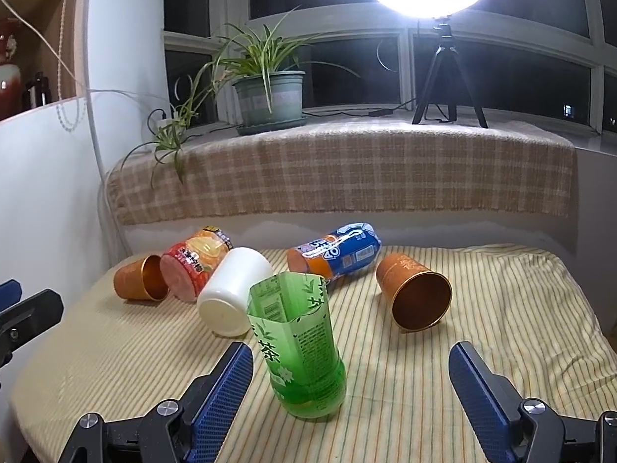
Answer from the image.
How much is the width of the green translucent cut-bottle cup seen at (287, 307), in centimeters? approx. 5.1 centimeters
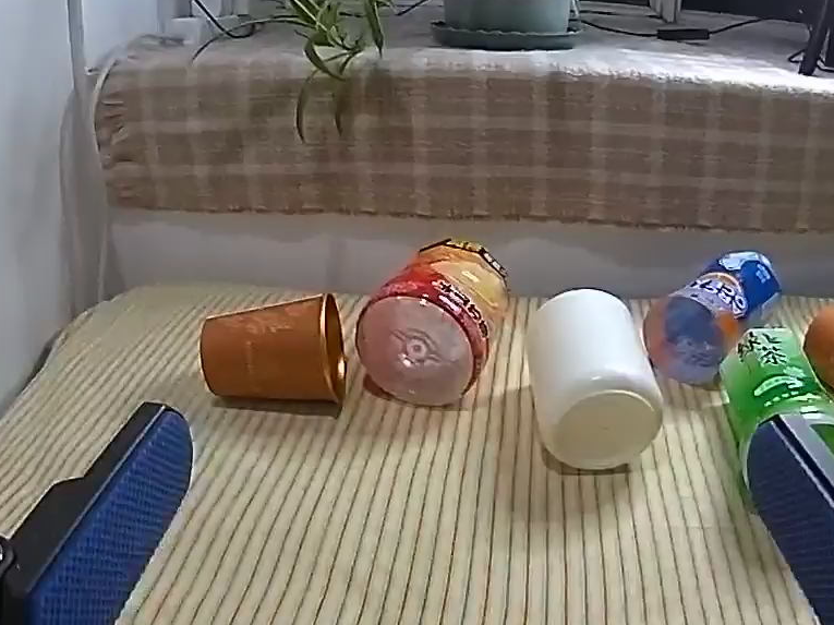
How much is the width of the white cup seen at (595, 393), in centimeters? approx. 6.6 centimeters
